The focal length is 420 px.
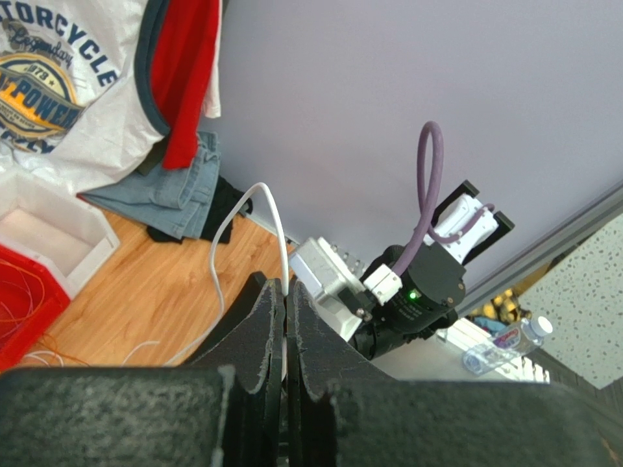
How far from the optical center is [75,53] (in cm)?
56.8

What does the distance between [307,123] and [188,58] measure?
0.234 metres

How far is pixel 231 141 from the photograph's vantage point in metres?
0.820

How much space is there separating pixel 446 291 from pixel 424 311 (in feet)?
0.073

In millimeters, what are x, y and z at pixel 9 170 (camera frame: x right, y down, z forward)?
(-439, -92, 584)

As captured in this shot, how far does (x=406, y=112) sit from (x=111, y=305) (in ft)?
1.788

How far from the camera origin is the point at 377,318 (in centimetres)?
33.4

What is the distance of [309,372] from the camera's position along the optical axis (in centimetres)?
7.1

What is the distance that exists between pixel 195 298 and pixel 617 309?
92.42 inches

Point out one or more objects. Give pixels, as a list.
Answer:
- white cable (261, 186)

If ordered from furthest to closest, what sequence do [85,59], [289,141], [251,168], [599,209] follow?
[251,168], [289,141], [599,209], [85,59]

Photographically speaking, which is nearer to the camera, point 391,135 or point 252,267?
point 391,135

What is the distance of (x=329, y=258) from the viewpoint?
0.892ft

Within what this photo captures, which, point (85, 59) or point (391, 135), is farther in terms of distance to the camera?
point (391, 135)

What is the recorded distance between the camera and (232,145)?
82.7 cm

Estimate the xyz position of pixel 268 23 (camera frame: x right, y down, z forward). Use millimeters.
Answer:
(-68, -330, 658)

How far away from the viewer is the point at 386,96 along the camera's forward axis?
0.674 metres

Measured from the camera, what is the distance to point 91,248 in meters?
0.648
